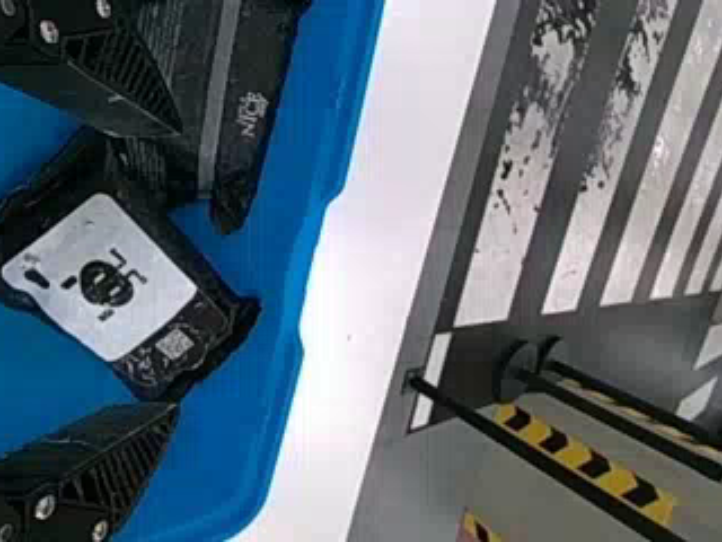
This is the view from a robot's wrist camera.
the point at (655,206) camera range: 3.06 m.
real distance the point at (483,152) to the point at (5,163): 1.65 m.
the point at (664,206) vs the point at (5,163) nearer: The point at (5,163).
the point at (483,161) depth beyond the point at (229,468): 1.44 m.
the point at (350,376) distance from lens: 0.42 m.
